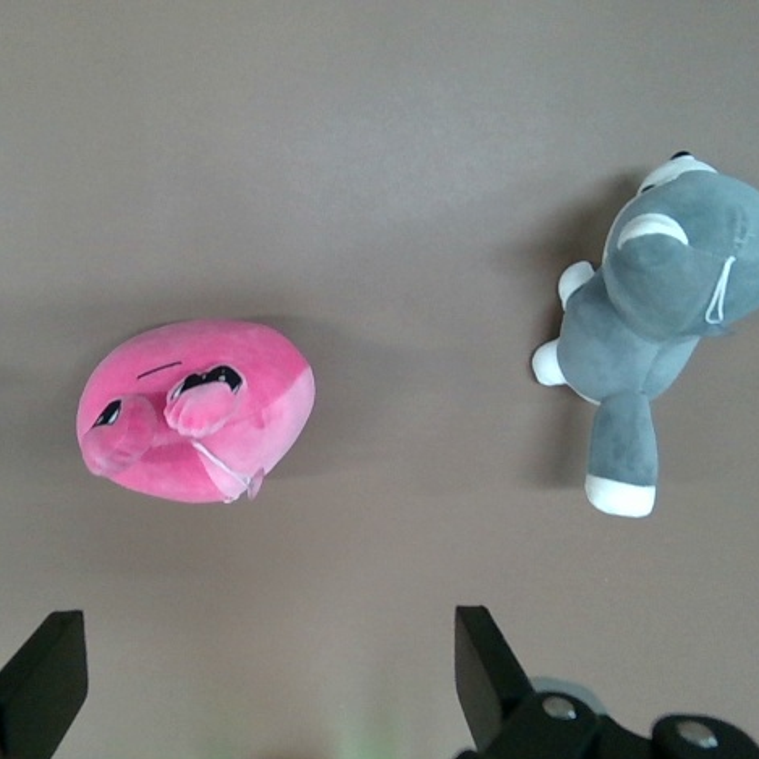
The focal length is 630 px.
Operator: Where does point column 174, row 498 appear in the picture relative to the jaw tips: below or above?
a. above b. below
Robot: a
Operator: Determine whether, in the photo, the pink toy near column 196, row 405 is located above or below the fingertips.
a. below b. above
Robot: b
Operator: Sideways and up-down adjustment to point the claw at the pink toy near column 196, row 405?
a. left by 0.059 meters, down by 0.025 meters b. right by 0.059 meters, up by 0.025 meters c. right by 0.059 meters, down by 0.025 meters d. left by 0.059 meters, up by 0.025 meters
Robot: d
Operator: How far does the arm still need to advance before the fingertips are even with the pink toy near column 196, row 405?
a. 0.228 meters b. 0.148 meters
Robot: a
